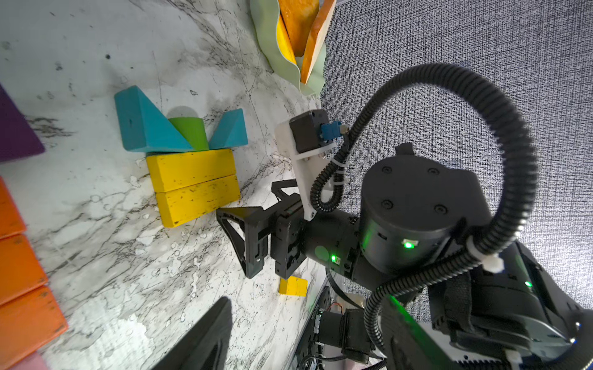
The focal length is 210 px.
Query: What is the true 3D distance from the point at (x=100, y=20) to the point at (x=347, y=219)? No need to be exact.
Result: Best guess: 0.23 m.
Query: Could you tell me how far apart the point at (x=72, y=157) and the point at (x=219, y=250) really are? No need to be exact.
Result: 0.15 m
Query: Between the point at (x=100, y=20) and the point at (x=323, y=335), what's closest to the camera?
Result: The point at (x=100, y=20) is closer to the camera.
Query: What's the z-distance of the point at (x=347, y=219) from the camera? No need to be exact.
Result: 0.18 m from the camera.
